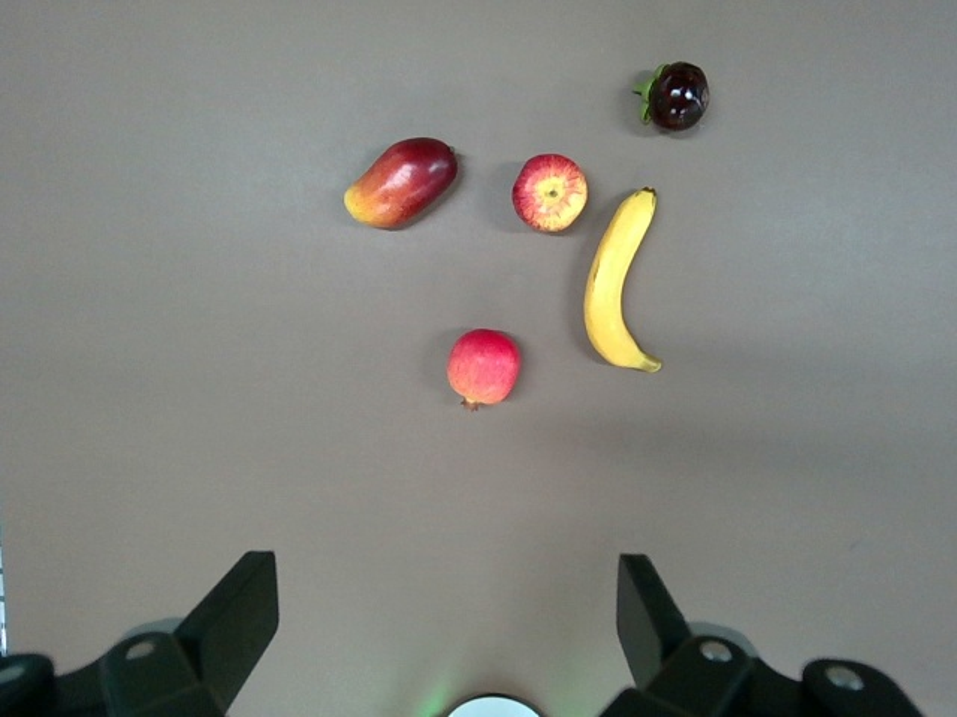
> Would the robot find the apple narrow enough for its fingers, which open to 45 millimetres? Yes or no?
No.
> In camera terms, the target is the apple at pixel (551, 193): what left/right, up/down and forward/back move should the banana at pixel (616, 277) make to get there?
Left by 71 millimetres, then up by 75 millimetres, then back by 35 millimetres.
